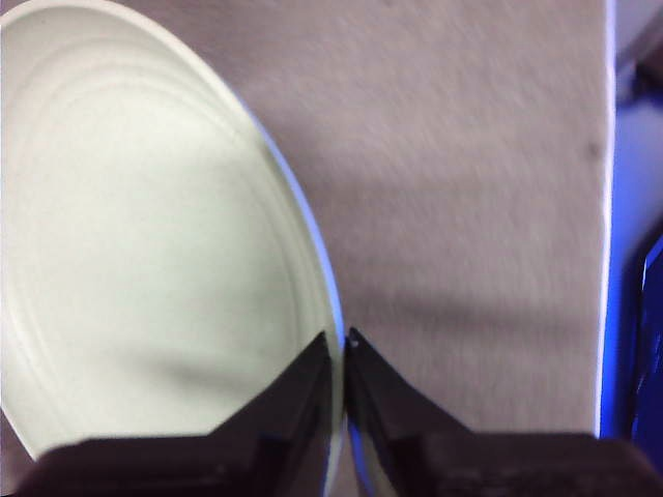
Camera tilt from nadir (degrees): 29
